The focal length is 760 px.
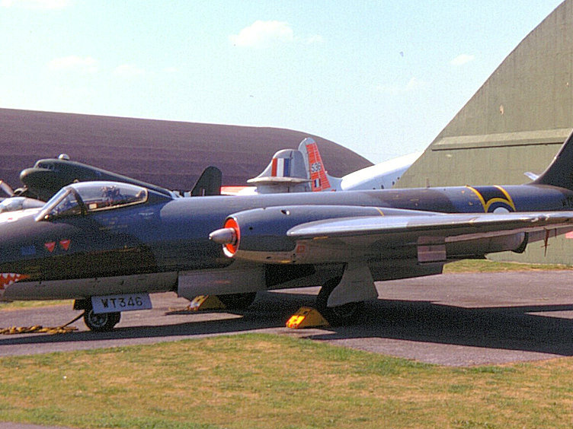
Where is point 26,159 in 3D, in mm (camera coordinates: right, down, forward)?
(-22990, -4880, 68832)

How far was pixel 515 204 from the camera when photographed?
60.6ft

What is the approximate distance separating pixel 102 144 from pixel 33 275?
62483 millimetres

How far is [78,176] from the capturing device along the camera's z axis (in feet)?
89.3

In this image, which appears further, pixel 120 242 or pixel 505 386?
pixel 120 242

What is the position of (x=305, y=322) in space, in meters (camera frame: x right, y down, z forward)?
(0.38, 2.18, 15.22)

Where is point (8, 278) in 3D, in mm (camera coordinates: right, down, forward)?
(-5160, 1198, 14427)

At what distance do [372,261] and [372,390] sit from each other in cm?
576

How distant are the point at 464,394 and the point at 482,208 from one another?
9.27 metres

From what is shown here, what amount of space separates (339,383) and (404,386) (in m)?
0.89

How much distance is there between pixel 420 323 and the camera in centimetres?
1553

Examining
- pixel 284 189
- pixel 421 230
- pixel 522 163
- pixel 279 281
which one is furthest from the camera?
pixel 284 189

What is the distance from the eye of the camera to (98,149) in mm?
73943

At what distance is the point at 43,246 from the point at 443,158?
21658mm

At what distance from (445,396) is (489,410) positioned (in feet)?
2.67

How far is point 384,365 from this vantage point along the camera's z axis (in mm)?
11412

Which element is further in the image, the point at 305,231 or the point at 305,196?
the point at 305,196

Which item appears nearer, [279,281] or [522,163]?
[279,281]

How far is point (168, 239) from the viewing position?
1534 centimetres

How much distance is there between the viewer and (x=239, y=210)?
16.3 meters

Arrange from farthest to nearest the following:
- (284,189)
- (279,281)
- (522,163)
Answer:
(284,189) > (522,163) > (279,281)

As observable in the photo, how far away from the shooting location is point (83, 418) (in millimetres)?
8436

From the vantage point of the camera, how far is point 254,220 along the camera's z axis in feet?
47.5
